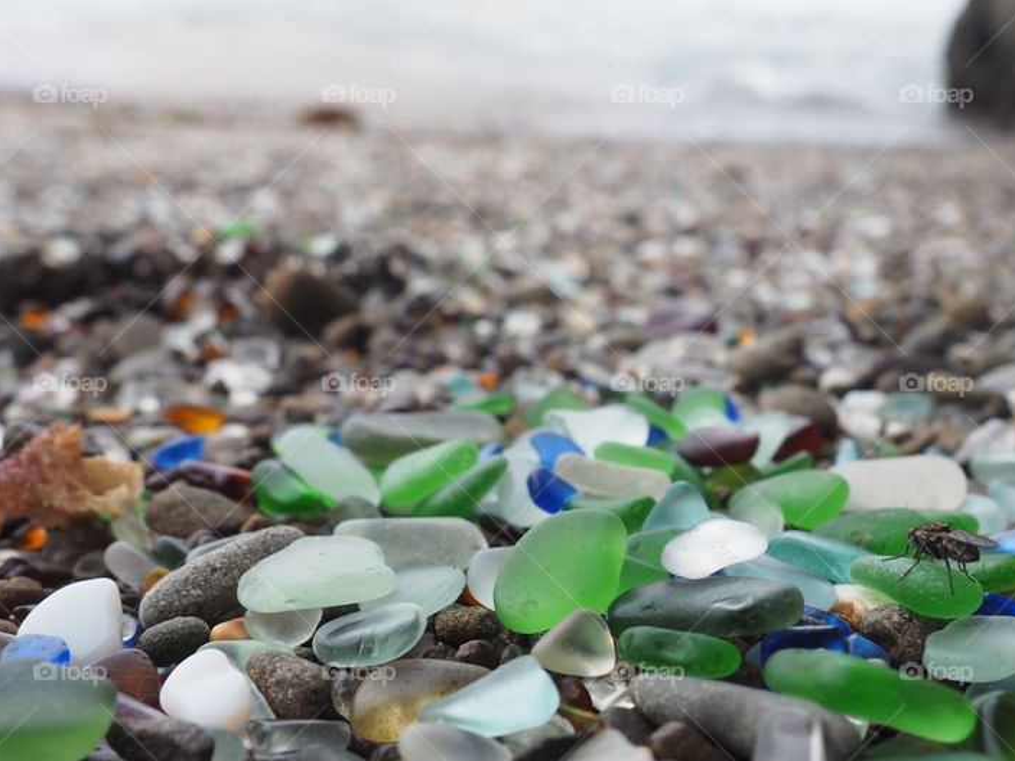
(1) Is the blue sea glass piece @ x=500, y=701 out past 220 mm from the camera?
[A] No
[B] Yes
Solution: [A]
(2) Depth of the dark pebble @ x=734, y=712 from the viewer?
[A] 136 mm
[B] 72 mm
[C] 38 mm
Solution: [A]
(3) Check if pixel x=327, y=468 is closer to camera than pixel x=484, y=705.
[A] No
[B] Yes
Solution: [A]
(4) Need to know the nearer one: the fly or pixel x=3, y=527.
[A] the fly
[B] pixel x=3, y=527
Solution: [A]
(5) How long would a straight line from the dark pebble @ x=734, y=712 to the fly @ x=946, y=548 be?
[A] 34 mm
[B] 55 mm
Solution: [A]
(6) How much distance separates the camera from pixel x=576, y=573?
[A] 457 mm
[B] 154 mm
[C] 89 mm
[D] 265 mm
Solution: [B]
(7) What's the distance between the blue sea glass piece @ x=500, y=701 and pixel x=3, y=527?
[A] 212 mm
[B] 83 mm
[C] 52 mm
[D] 133 mm
Solution: [B]
(8) For the log: distance between pixel x=327, y=468 and pixel x=576, y=573?
[A] 50 mm
[B] 172 mm
[C] 93 mm
Solution: [A]
